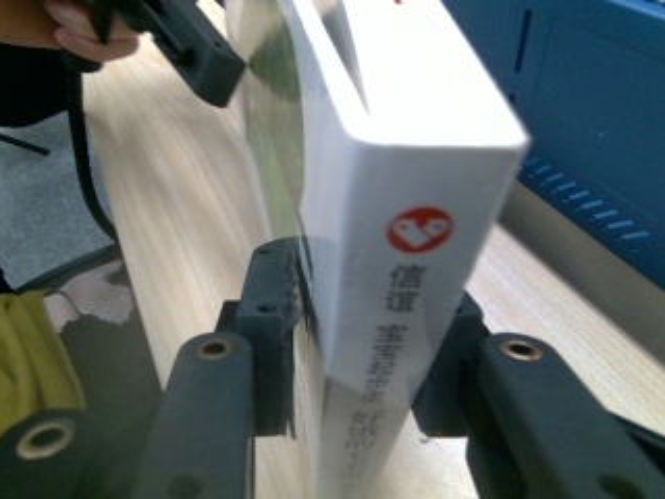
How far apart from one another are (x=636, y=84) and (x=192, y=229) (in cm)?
19.1

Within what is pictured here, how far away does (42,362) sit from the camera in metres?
0.263

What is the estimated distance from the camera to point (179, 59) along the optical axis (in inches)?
6.56

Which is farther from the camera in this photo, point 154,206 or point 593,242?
point 154,206

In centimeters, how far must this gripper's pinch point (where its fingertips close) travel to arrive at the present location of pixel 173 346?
11.0

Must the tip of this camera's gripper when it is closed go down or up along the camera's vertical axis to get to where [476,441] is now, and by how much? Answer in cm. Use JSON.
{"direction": "down", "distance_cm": 2.4}

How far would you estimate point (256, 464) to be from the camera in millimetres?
156

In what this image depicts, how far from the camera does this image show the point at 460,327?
77 mm

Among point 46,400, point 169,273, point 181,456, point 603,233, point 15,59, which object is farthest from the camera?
point 15,59

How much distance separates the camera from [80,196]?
147.2 cm

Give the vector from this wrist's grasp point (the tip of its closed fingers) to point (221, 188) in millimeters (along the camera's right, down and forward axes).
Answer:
(-62, -40, 133)

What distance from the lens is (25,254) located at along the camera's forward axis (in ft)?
4.390

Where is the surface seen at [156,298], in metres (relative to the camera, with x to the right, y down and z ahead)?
(-0.083, 0.023, 0.207)

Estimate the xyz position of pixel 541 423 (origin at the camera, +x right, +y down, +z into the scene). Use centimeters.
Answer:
(2.6, 2.1, 5.7)

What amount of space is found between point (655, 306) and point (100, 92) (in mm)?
365

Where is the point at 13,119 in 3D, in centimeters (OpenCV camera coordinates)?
(-103.8, -42.4, 138.9)

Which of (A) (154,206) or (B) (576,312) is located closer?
(B) (576,312)

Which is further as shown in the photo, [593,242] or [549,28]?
[593,242]

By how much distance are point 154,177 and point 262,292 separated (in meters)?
0.208

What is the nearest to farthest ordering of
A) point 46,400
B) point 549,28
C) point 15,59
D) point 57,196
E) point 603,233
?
point 549,28
point 603,233
point 46,400
point 15,59
point 57,196

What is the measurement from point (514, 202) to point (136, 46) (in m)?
0.210

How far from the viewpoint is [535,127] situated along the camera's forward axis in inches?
7.57

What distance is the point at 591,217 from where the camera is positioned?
0.627 ft

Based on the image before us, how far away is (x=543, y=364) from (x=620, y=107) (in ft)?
0.407

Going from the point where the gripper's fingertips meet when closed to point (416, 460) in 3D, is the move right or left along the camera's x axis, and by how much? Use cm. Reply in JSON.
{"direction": "right", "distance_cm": 2.7}

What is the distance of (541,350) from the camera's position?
0.242ft
